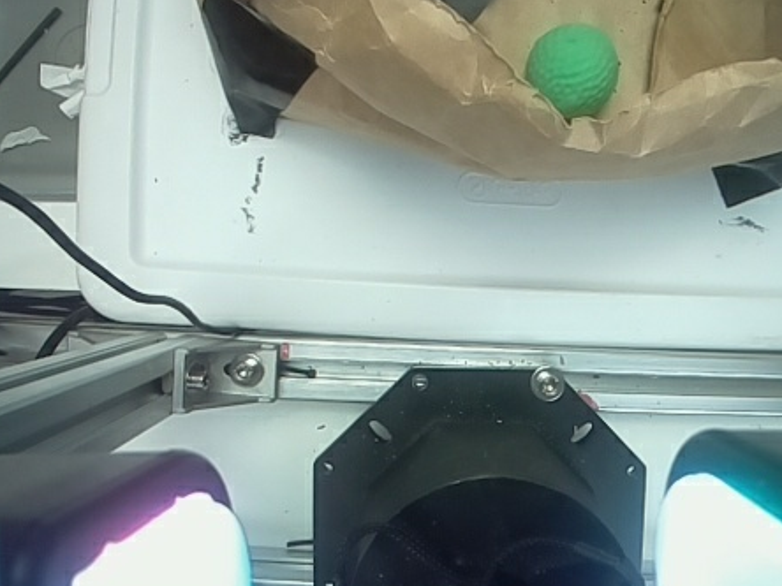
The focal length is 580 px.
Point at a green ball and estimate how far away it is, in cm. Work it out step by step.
Position in the image: (571, 64)
Edge pixels: (544, 34), (608, 98)
Size in pixels = √((608 − 544)² + (98 − 34)²) = 91 px
Physical size ≈ 4.3 cm
Depth = focal length × physical size ÷ size in pixels = 580 × 4.3 ÷ 91 = 27.4 cm
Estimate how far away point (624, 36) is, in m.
0.284
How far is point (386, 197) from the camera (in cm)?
27.8
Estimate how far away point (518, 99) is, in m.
0.151
